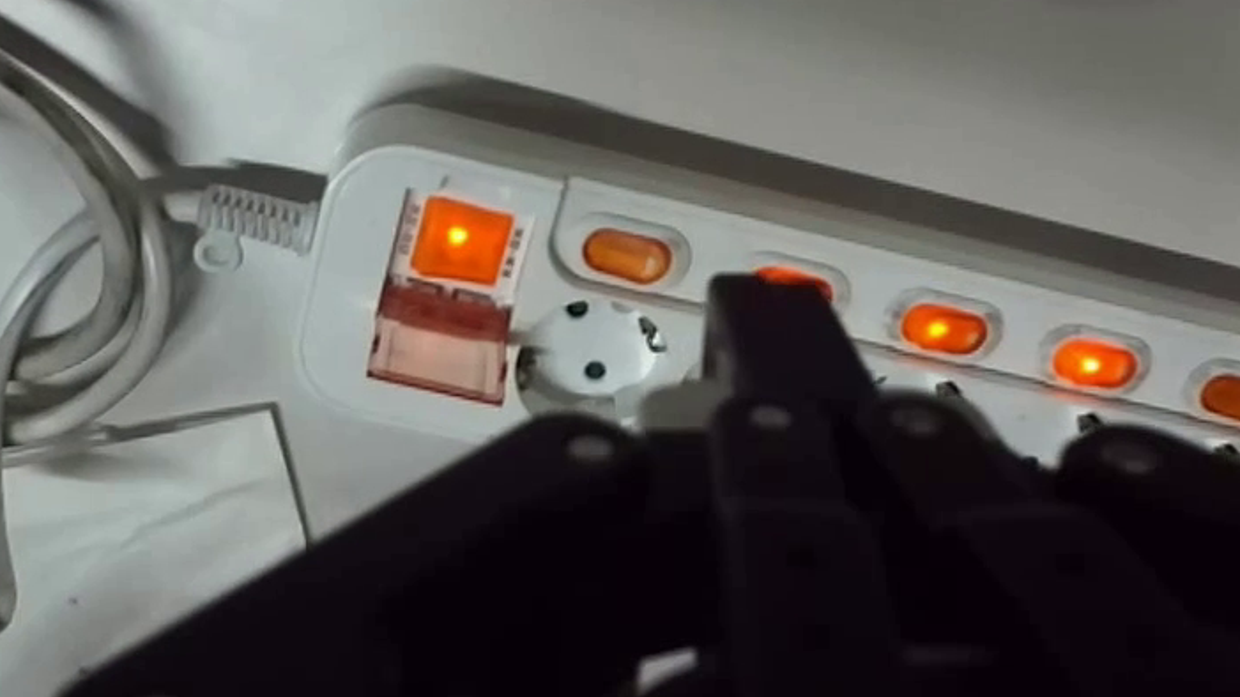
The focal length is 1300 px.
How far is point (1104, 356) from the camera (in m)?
0.33
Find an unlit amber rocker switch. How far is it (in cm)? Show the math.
Position in the image: (627, 255)
Edge pixels: (580, 247), (671, 265)
Size in pixels = √((671 - 580)² + (265 - 247)²) = 93 px
True size ≈ 2.3 cm
Depth = focal length × true size / size in pixels = 1300 × 2.3 / 93 = 32.2 cm
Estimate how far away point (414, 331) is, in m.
0.32
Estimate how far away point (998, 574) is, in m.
0.10
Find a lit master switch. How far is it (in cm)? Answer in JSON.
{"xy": [462, 239], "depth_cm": 31.3}
